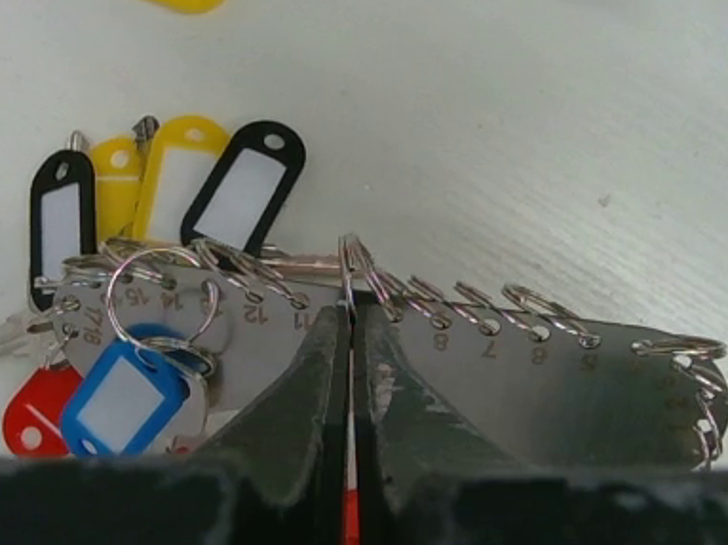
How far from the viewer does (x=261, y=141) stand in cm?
20.8

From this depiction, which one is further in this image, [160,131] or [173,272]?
[160,131]

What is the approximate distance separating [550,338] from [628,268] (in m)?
0.065

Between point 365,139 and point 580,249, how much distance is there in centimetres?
6.8

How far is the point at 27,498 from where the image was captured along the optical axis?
3.3 centimetres

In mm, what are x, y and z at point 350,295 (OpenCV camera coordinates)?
(-3, 5, 166)

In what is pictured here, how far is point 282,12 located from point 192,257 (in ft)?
0.288

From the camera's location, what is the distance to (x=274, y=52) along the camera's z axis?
0.214m

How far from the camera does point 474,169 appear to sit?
21.1cm

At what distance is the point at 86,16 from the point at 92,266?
90mm

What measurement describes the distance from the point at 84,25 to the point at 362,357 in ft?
0.514

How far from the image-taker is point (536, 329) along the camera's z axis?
15.6 cm

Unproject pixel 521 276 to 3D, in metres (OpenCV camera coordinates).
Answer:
(0.044, 0.001, 0.209)

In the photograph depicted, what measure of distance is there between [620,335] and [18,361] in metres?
0.158

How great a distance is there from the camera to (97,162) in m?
0.210

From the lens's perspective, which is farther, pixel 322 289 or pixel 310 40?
pixel 310 40

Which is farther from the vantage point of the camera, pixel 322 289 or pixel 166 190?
pixel 166 190

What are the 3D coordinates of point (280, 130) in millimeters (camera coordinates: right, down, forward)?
(-24, -41, 209)

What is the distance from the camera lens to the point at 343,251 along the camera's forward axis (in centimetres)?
20.1

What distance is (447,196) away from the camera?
21.1 centimetres

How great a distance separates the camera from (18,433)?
201 mm
